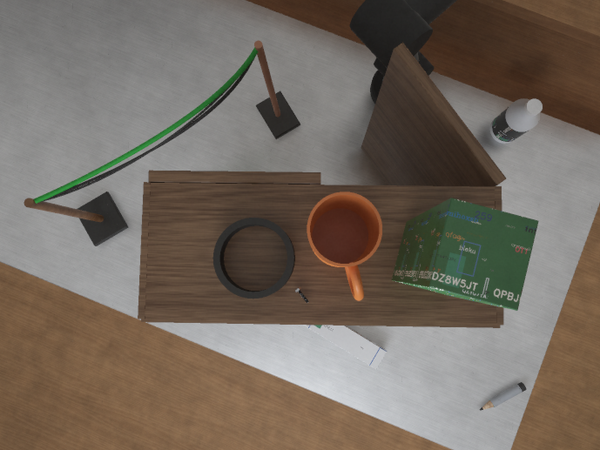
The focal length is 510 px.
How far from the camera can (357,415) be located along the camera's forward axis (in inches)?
75.90

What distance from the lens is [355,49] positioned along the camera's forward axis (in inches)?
44.93

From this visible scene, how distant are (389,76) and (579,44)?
0.493 meters

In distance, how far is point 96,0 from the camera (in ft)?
3.857

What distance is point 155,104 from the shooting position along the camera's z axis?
3.770 ft

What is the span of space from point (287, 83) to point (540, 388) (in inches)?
60.39

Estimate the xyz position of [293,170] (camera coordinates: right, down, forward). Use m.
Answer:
(-0.013, -0.121, 1.124)

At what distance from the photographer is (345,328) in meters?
1.055

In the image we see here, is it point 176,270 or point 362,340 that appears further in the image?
point 362,340

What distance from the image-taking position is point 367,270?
1.937 ft

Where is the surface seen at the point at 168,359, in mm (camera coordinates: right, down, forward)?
(-507, 517, 1975)

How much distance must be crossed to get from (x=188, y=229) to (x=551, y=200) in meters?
0.841

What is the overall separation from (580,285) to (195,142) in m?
1.591

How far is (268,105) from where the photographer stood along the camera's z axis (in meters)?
1.123

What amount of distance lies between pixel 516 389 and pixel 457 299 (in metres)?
0.596

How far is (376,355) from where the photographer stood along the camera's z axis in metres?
1.048

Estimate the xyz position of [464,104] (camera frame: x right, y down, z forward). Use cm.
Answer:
(36.6, -26.7, 112.1)

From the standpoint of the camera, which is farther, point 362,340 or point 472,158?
point 362,340

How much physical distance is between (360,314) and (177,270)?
0.219 metres

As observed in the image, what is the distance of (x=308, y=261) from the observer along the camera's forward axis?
23.38 inches
